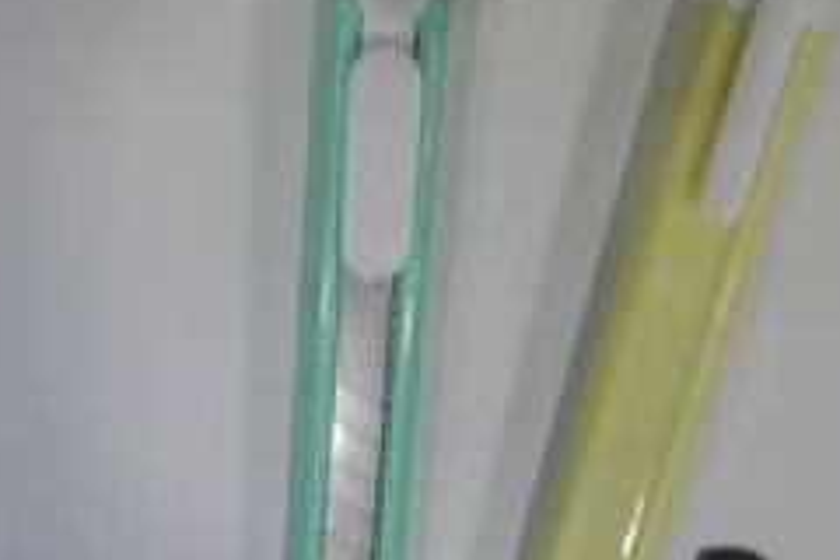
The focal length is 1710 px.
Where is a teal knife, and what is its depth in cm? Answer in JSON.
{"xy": [358, 365], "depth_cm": 22.5}
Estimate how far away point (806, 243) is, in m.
0.225
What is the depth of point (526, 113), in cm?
22.1
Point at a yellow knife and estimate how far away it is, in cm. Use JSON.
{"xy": [649, 365], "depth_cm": 22.0}
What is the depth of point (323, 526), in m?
0.227
